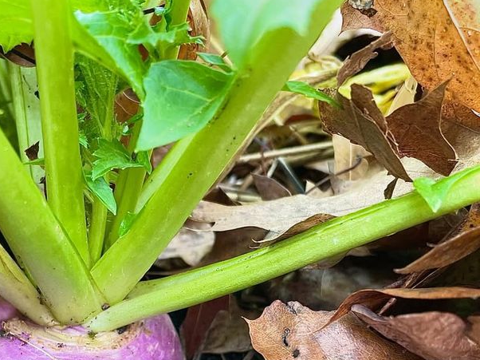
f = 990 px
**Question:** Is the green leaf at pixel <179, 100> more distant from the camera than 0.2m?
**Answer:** Yes

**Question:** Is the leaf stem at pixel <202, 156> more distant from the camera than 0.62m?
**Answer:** No

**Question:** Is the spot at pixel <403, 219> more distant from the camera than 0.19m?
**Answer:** Yes

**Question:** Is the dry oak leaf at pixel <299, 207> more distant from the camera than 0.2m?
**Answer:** Yes

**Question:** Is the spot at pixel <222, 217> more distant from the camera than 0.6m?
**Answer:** No

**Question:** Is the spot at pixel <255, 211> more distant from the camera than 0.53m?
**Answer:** No

